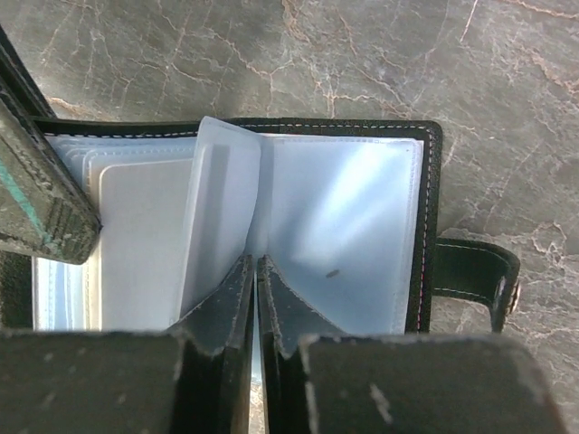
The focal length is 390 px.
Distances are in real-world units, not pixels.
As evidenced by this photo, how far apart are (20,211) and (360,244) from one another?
10.4cm

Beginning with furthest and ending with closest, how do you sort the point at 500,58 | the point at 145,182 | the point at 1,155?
the point at 500,58
the point at 145,182
the point at 1,155

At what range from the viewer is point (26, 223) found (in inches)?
3.34

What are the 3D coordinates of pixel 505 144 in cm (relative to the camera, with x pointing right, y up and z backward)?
(7.5, 2.5, -14.2)

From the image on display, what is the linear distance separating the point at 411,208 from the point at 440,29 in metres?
0.064

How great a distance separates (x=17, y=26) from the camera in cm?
15.9

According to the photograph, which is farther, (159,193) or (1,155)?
(159,193)

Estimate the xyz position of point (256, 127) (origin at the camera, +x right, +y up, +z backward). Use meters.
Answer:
(-0.013, 0.033, -0.145)

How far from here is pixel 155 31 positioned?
0.501 feet

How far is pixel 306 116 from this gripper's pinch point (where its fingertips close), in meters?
0.059

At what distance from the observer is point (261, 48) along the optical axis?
149mm

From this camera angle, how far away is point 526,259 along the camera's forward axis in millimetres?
145

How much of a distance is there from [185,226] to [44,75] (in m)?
0.108

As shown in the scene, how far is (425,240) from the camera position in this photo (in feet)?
0.460

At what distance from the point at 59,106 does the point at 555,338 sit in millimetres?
214

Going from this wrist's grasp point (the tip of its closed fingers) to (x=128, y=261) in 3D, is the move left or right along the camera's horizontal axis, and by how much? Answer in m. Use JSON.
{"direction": "left", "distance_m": 0.032}

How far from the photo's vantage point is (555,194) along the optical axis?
142 mm

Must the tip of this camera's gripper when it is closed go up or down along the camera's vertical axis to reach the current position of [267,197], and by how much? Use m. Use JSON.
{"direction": "up", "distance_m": 0.024}

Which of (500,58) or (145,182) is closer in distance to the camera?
(145,182)

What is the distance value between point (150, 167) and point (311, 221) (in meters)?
0.061

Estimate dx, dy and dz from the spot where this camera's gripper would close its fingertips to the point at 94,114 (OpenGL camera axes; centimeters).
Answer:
(-6.9, 6.1, -1.0)

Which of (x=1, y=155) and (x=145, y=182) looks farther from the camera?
(x=145, y=182)

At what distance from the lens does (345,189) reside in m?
0.141

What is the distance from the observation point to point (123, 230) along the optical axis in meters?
0.104

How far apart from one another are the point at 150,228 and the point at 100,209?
15mm

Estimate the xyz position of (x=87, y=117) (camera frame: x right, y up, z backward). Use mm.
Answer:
(-86, 42, -159)

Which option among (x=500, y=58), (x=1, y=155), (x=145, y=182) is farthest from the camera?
(x=500, y=58)
